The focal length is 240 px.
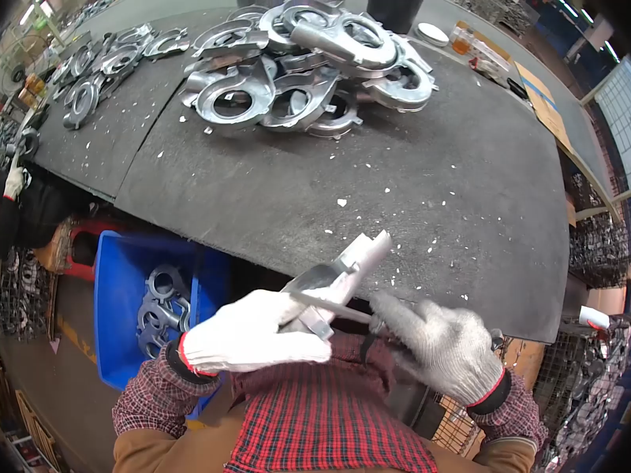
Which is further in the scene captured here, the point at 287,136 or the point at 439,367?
the point at 287,136

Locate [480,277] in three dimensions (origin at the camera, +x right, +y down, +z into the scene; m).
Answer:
(0.343, 0.084, 0.416)

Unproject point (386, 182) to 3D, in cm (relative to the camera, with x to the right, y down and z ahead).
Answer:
(13.4, -10.1, 44.1)

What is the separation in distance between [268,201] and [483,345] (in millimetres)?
389

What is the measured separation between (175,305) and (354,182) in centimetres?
77.0

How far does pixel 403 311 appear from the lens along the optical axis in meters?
0.212

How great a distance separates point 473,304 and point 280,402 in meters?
0.404

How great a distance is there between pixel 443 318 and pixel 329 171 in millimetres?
318

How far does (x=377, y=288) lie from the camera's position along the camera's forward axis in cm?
40.0

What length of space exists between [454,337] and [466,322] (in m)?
0.025

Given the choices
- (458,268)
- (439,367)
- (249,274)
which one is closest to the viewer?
(439,367)

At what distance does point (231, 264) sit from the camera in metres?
0.675

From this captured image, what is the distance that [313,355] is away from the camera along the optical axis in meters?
0.204

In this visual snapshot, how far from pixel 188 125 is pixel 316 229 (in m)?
0.369

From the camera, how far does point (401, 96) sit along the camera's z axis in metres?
0.376

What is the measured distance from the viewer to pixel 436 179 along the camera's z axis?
0.451 metres

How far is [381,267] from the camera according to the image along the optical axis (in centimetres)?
40.6

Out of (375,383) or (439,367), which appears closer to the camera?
(439,367)

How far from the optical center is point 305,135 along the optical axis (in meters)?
0.451

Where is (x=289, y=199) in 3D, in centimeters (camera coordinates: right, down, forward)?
(-4.4, -6.5, 42.0)

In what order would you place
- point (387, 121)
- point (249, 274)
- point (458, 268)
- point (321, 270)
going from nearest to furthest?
point (321, 270) → point (458, 268) → point (387, 121) → point (249, 274)

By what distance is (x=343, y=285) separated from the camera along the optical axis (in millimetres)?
232
